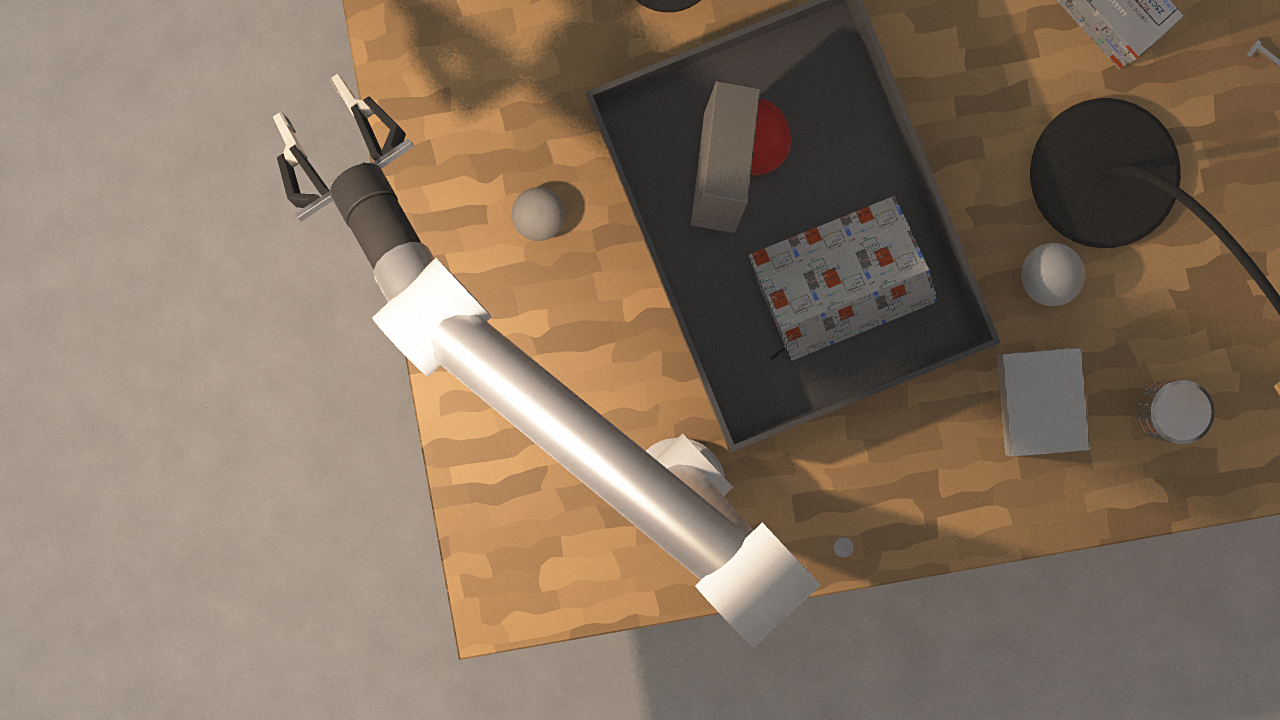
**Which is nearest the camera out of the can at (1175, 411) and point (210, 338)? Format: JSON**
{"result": "can at (1175, 411)"}

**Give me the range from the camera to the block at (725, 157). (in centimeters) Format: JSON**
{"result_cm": 388}

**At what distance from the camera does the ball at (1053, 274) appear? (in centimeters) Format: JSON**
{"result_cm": 400}

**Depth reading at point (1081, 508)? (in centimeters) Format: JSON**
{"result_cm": 407}

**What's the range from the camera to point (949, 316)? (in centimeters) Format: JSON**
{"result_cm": 407}

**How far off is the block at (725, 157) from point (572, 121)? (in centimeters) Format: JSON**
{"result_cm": 25}

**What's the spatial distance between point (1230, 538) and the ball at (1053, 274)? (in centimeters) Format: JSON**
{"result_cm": 79}

